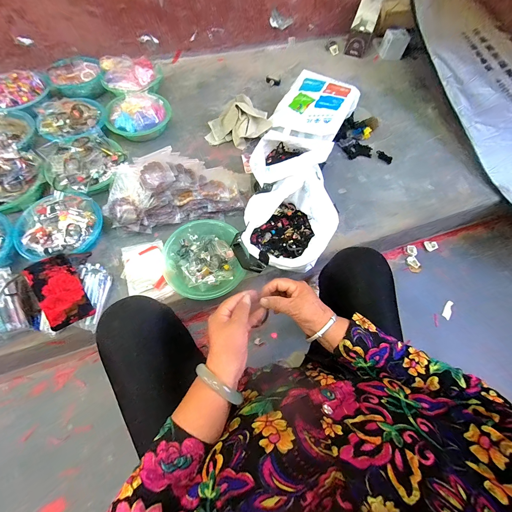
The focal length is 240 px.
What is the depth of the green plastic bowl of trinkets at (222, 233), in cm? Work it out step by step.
Edge pixels: (164, 271), (245, 271)
Actual size ≈ 23.7 cm
Size in pixels = 245 − 164 = 81 px
Distance from the camera = focal length × actual size ÷ size in pixels = 240 × 23.7 ÷ 81 = 70.2 cm
